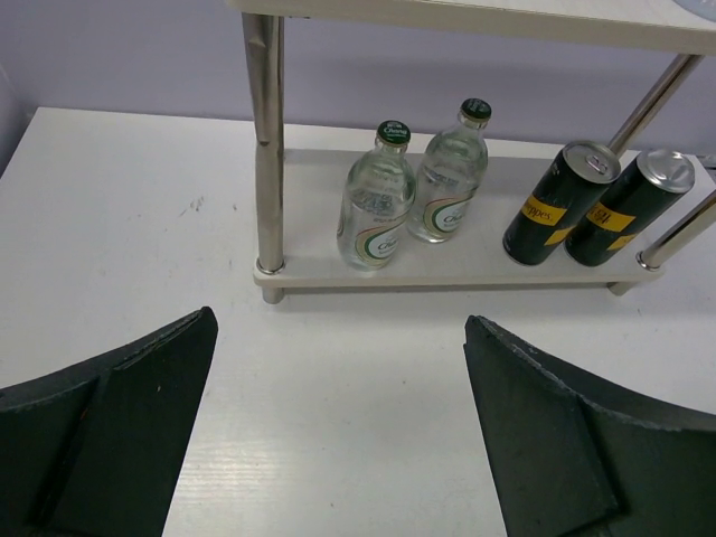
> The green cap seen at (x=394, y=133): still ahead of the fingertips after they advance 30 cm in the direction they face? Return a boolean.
false
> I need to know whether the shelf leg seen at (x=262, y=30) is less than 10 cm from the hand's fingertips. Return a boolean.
false
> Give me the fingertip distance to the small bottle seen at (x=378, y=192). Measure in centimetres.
24.5 cm
